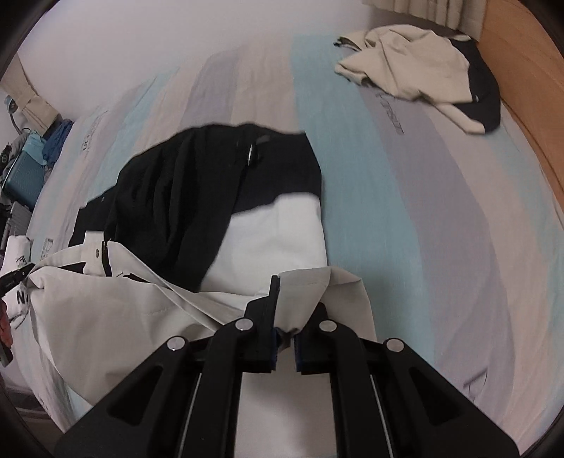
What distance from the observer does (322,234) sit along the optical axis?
0.238 metres

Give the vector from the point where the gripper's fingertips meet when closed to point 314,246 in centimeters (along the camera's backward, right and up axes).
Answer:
(-10.2, 3.0, 1.7)

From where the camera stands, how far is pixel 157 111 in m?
0.502

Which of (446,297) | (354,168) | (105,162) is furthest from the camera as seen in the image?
(105,162)

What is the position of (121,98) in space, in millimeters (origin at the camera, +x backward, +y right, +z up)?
(-608, -699, 553)

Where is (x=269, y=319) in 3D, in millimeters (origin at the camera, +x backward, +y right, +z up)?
(-82, -6, -36)

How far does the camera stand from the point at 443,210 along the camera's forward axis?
0.266 meters

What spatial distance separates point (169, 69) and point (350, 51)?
0.668 metres

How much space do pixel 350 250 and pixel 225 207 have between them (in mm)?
175

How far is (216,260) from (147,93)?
739 mm

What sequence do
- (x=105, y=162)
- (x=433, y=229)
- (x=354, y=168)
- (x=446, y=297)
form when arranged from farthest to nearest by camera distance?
(x=105, y=162) → (x=354, y=168) → (x=433, y=229) → (x=446, y=297)

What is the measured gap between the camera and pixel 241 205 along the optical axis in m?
0.290

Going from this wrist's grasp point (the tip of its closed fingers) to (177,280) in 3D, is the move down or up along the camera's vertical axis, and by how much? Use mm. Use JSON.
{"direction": "down", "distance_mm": 29}

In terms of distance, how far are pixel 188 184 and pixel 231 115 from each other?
24.9cm

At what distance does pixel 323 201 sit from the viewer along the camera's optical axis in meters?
0.315

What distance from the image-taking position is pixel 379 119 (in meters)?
0.378

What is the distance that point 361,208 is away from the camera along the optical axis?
0.301 m

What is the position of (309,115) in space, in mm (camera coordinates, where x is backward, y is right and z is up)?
(-400, 49, 228)

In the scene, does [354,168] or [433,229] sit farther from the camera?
[354,168]

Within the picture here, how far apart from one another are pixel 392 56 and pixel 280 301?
0.612m

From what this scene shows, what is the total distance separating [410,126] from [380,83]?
5.45 inches

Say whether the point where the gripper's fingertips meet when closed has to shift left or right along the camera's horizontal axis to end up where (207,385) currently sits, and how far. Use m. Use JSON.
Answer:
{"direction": "left", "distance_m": 0.023}

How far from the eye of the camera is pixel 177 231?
255 mm

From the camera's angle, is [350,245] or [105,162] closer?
[350,245]

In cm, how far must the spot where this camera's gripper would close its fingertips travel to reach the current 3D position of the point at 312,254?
10.4

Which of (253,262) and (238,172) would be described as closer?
(253,262)

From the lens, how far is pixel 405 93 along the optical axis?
37.8 cm
